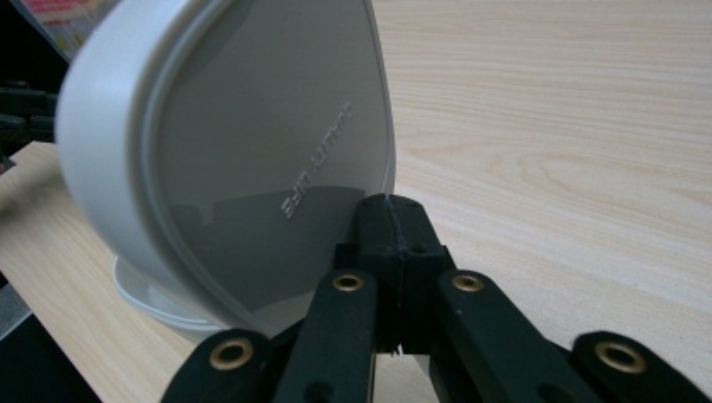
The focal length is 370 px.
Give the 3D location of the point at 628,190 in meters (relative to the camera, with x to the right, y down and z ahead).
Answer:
(0.157, -0.006, 0.208)

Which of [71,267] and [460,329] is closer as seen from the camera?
[460,329]

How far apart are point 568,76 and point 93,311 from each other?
0.40 meters

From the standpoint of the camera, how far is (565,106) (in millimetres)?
263

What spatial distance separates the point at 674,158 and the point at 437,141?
14.2 cm

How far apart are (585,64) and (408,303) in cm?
29.7

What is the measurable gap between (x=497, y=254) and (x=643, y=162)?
10.8cm

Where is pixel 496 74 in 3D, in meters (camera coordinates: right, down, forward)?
(0.119, -0.107, 0.308)

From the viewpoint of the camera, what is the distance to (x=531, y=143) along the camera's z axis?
0.25 m

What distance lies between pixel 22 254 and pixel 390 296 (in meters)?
0.39

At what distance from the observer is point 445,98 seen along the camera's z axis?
0.31 metres

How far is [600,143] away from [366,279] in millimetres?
230

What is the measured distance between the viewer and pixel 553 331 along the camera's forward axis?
6.79 inches

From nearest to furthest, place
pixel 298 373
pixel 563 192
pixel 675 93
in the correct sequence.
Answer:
pixel 298 373
pixel 563 192
pixel 675 93

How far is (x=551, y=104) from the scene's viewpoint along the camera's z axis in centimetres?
26.8

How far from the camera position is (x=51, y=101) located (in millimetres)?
350

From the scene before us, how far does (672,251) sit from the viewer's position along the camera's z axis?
181 millimetres

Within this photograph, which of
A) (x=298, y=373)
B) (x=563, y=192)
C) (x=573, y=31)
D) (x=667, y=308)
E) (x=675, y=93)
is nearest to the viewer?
(x=298, y=373)

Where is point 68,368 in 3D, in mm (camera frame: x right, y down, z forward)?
(-247, 144, 311)

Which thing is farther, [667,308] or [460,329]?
[667,308]

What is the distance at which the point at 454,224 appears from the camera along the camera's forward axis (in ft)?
0.74

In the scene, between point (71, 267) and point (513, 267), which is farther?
point (71, 267)

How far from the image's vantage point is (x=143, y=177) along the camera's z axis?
0.183 feet
